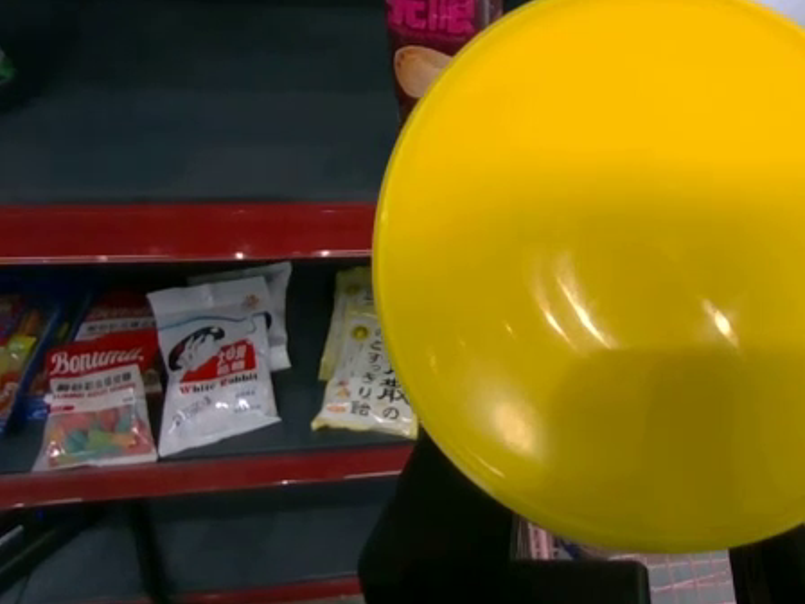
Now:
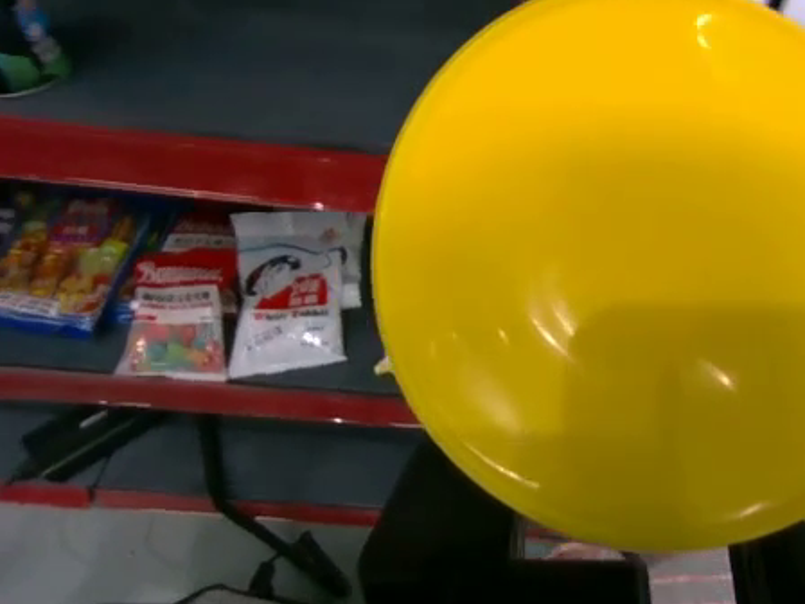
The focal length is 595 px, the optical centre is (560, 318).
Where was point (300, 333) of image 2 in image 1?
[231, 400]
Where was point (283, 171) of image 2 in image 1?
[194, 228]
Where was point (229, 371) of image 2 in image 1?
[158, 449]
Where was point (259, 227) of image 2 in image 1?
[178, 303]
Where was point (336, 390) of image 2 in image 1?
[277, 452]
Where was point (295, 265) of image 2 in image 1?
[219, 334]
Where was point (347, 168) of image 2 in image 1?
[265, 216]
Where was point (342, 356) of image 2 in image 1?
[276, 418]
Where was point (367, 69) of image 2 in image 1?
[267, 129]
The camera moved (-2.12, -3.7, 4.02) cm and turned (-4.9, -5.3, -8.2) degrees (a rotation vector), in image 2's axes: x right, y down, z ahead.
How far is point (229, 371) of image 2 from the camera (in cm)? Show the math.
Match in image 1: (158, 449)
Lens distortion: small
With the camera's turn undone = (158, 449) rotated by (4.9, 5.3, 8.2) degrees = (227, 340)
Shift in y = 340 − 371 = -31 px
Pixels from centre = 340 − 318 = 22 px
Depth = (focal length × move down − pixels from centre × move ahead) ÷ shift = (595 × (-3.7) − 22 × 4.02) ÷ (-31) = (-2201.5 − 88.44) ÷ (-31) = -2289.94 ÷ (-31) = 73.9 cm
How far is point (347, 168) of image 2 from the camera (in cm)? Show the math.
Match in image 1: (265, 216)
Lens distortion: small
With the camera's turn undone = (265, 216) rotated by (4.9, 5.3, 8.2) degrees = (346, 131)
Shift in y = 131 − 168 = -37 px
Pixels from centre = 131 − 318 = -187 px
Depth = (focal length × move down − pixels from centre × move ahead) ÷ shift = (595 × (-3.7) − (-187) × 4.02) ÷ (-37) = (-2201.5 − (-751.74)) ÷ (-37) = -1449.76 ÷ (-37) = 39.2 cm
